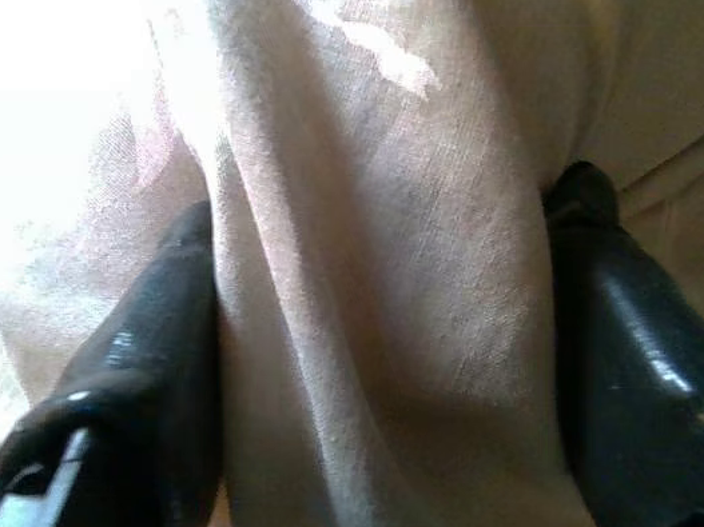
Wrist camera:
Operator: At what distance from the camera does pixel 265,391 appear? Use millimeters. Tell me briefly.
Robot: The picture puts pixel 265,391 at a depth of 63 mm.
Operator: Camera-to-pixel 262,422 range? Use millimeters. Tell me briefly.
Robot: The distance between the lens and pixel 262,422 is 64 mm.
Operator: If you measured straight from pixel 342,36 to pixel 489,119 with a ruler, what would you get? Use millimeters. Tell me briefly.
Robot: distance from pixel 342,36 to pixel 489,119 is roughly 21 mm
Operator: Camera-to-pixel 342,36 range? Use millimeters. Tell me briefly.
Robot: Pixel 342,36 is at a depth of 66 mm.
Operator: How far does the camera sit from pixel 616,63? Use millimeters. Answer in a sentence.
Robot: Seen from the camera, pixel 616,63 lies at a depth of 80 mm.
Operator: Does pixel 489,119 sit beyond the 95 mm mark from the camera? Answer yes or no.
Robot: no
